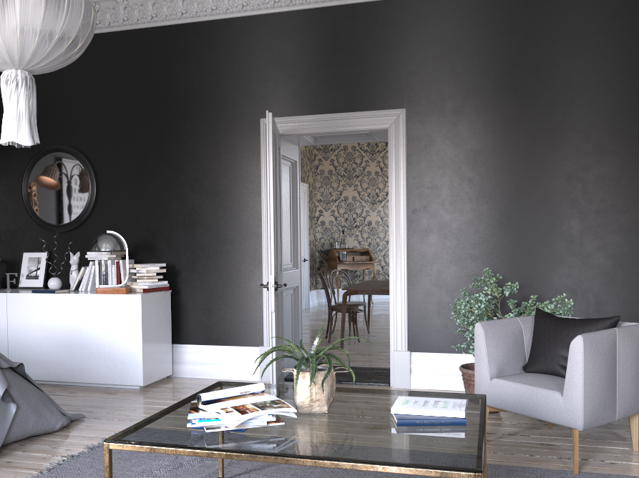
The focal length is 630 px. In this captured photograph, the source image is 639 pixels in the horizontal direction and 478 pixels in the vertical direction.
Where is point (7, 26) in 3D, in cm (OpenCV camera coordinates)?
(-147, -100, 302)

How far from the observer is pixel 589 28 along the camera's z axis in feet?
17.6

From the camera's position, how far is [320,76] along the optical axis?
19.6 feet

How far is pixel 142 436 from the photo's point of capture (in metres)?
2.51

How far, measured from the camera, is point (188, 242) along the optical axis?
20.8 feet

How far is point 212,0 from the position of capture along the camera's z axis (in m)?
6.21

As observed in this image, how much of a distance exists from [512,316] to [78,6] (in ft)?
11.4

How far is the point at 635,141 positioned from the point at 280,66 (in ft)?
10.5

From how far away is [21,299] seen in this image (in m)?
6.08

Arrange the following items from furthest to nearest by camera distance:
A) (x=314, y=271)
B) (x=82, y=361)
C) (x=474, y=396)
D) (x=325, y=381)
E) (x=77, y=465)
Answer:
(x=314, y=271) > (x=82, y=361) > (x=77, y=465) > (x=474, y=396) > (x=325, y=381)

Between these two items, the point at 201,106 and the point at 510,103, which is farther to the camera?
the point at 201,106

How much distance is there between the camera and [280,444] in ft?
7.84

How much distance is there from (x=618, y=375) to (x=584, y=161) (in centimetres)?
224

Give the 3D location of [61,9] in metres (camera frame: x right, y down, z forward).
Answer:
(-1.25, -1.11, 3.12)

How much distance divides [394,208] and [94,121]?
129 inches

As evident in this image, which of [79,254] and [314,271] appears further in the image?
[314,271]

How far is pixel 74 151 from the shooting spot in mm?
6633

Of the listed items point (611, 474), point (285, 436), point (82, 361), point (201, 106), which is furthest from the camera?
point (201, 106)

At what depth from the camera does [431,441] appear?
2394mm

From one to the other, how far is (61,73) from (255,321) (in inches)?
132

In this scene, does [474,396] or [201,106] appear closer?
[474,396]

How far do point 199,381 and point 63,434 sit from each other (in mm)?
1789

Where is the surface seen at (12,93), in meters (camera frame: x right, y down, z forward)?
(-1.56, -0.74, 3.24)
